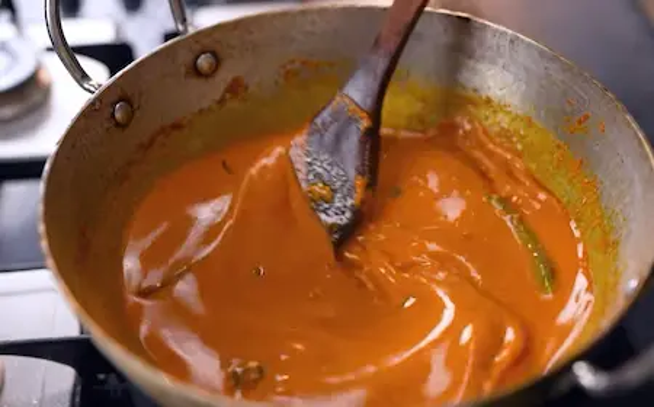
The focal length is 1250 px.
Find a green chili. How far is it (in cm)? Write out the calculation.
Pixel: (526, 242)
Endpoints: (497, 195), (552, 289)
Span in the image = √((552 - 497)² + (289 - 195)²) = 109 px
Real span ≈ 5.0 cm
Distance from the camera = focal length × real span / span in the image = 1250 × 5.0 / 109 = 57.3 cm
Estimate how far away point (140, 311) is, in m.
0.541
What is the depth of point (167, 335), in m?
0.528
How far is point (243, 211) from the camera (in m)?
0.579
